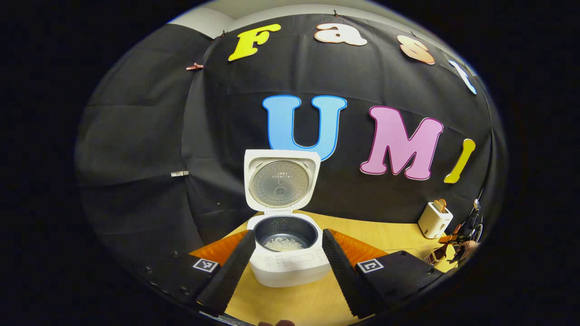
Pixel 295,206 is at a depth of 53.6 centimeters.
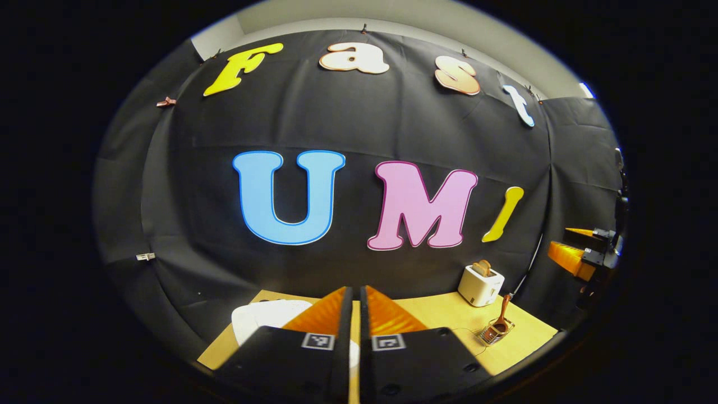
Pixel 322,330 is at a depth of 6.9 centimeters.
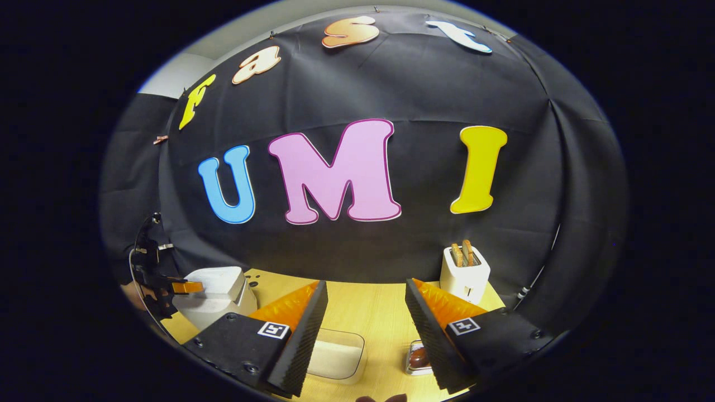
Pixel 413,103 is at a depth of 38.5 centimeters.
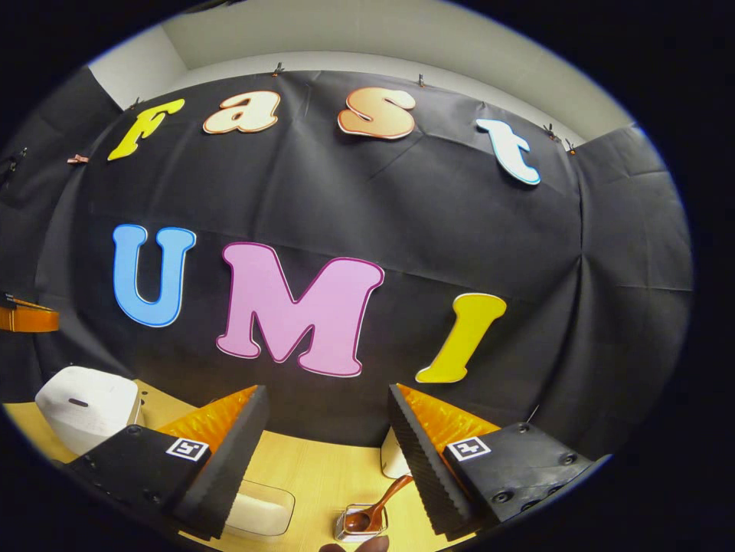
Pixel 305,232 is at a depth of 51.6 centimeters.
